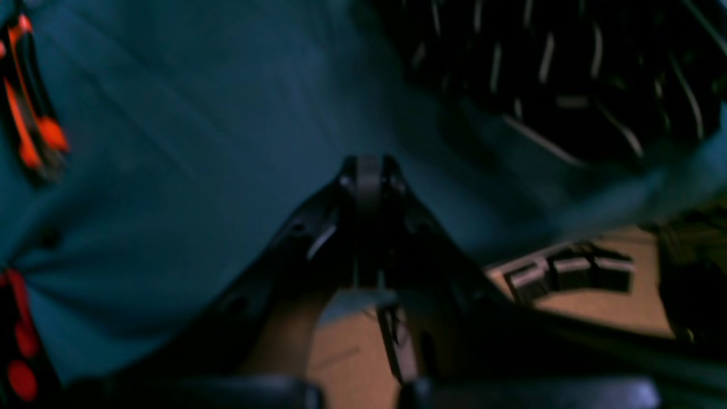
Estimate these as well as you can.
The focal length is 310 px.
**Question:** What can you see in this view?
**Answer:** I can see a dark gripper, a large teal surface, dark fabric with pale stripes, a black item with orange parts, a dark item with red spots, and some dark objects on a tan surface below.

**Question:** Which has the larger distance to the camera, pixel 153,215 or pixel 621,82?
**Answer:** pixel 153,215

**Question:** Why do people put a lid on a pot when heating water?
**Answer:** A lid keeps heat in, so the water boils sooner.

**Question:** Given 0.5 m, is pixel 684,207 nearer the camera than that? Write 1 for yes and 0 for no.
**Answer:** 1

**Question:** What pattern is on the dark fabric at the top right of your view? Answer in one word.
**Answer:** Stripes

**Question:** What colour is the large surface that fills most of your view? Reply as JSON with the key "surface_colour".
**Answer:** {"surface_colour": "teal"}

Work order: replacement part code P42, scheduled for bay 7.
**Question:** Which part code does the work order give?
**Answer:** Part code P42.

**Question:** From the viewpoint of this shot, is the point at 568,69 under 0.07 m away? Write 1 for yes and 0 for no.
**Answer:** 0

